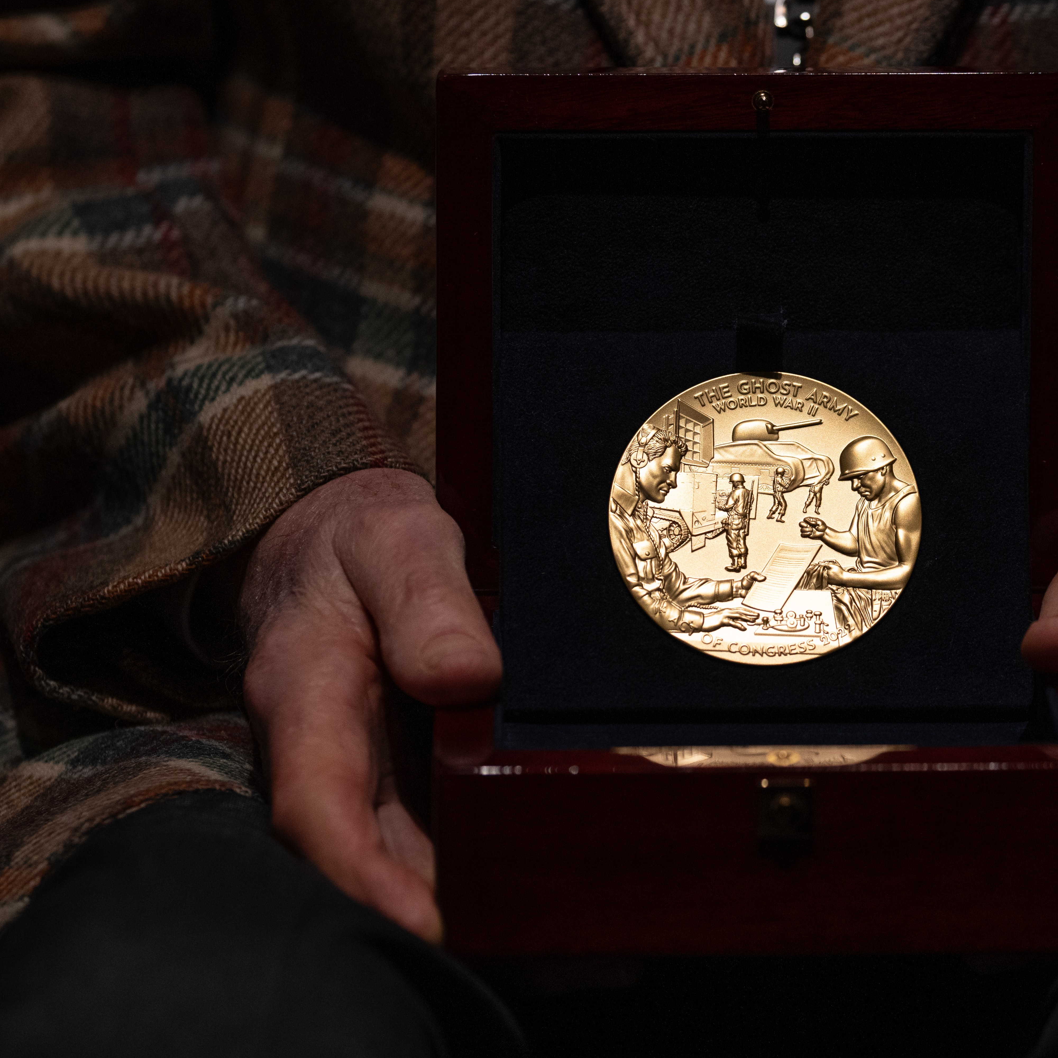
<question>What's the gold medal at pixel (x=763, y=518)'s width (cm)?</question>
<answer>Something like 7.3 cm.</answer>
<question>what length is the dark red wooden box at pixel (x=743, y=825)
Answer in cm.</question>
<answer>Around 19.1 cm, longest side.</answer>
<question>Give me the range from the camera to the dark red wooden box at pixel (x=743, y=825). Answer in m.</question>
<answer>I'd estimate 0.458 m.</answer>
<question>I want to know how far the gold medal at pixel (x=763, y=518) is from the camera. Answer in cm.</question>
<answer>I'd estimate 54.7 cm.</answer>
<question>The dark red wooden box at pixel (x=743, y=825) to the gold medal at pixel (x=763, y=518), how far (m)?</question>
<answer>About 0.111 m apart.</answer>
